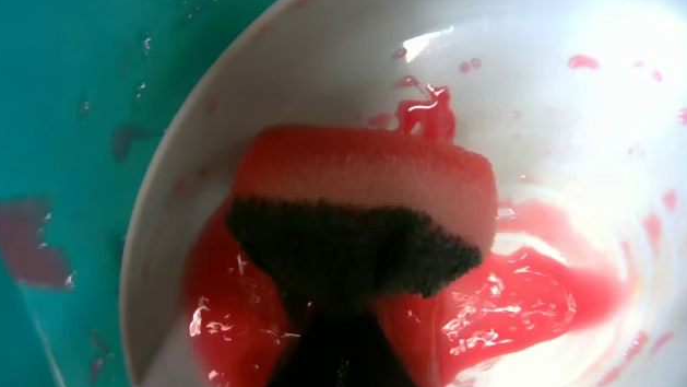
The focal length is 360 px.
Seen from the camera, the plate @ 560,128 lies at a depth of 8.6 centimeters.
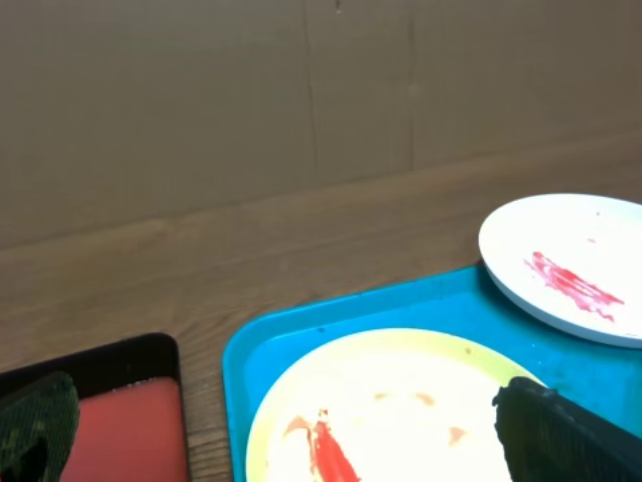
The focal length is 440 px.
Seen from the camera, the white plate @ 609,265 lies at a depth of 38.9 centimeters.
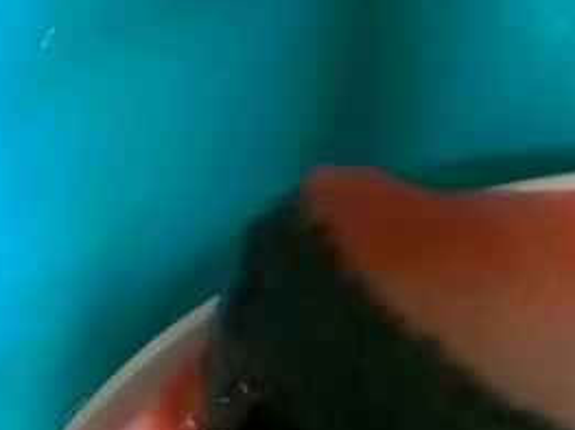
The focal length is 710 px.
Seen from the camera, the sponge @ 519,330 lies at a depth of 8.6 centimeters.
